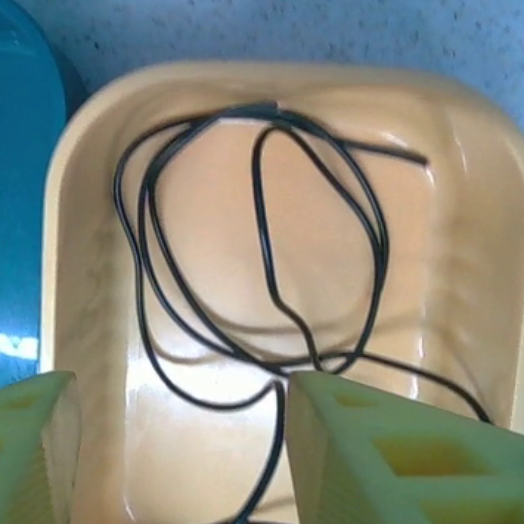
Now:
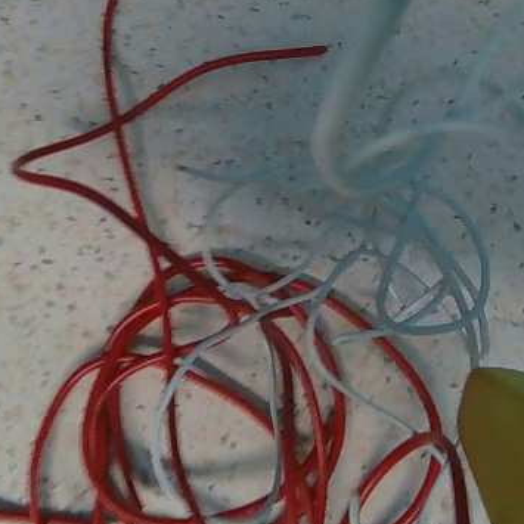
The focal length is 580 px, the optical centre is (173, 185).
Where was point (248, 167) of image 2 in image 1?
out of view
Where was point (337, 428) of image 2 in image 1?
out of view
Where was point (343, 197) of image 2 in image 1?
out of view
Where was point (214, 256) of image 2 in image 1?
out of view
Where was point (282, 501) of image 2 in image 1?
out of view
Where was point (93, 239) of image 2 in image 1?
out of view
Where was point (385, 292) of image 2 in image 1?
out of view
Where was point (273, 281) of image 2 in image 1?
out of view
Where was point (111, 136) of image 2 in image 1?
out of view
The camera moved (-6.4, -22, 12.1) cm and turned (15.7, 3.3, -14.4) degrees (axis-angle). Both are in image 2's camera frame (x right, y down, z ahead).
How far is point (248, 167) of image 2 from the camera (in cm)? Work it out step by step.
Same point in image 1: out of view, so can't triangulate
Estimated depth ≈ 19.7 cm
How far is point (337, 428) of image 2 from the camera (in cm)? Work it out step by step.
Same point in image 1: out of view, so can't triangulate
Estimated depth ≈ 17.3 cm
